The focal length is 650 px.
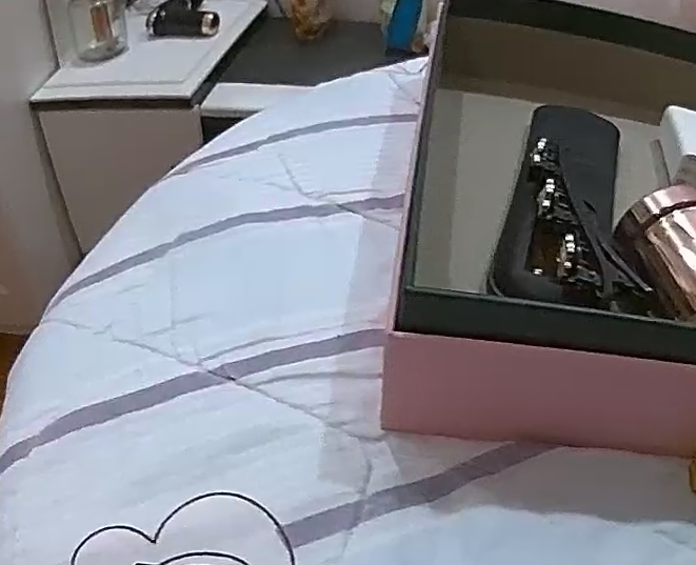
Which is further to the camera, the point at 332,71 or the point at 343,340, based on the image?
the point at 332,71

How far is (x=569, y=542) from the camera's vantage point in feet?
0.553

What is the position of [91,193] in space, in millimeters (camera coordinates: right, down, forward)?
(-455, -168, 1082)

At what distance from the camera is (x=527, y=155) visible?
286 mm

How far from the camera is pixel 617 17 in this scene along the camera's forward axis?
313 mm

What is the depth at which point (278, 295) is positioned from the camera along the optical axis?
0.235 meters

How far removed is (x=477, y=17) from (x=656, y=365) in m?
0.236

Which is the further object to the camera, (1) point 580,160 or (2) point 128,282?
(1) point 580,160

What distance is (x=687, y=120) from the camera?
0.293m

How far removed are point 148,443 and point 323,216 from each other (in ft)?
0.394

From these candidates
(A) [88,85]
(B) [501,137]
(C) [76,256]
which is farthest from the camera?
(C) [76,256]

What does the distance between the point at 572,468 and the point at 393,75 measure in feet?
0.833

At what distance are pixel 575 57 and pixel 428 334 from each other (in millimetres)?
238

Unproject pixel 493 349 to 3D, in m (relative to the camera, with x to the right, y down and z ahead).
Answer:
(0.038, 0.017, 0.167)

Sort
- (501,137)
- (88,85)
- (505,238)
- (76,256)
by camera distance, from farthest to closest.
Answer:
(76,256) → (88,85) → (501,137) → (505,238)

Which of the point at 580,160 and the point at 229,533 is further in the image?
the point at 580,160

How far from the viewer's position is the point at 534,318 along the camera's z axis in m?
0.159

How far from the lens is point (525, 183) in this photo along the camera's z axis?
26.6 cm

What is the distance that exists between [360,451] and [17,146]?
973mm

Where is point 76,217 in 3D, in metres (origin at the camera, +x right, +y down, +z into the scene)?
(-0.504, -0.133, 1.130)

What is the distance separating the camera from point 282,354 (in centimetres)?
21.6

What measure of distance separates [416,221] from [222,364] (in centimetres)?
8.1

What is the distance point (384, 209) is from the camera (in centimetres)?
27.3
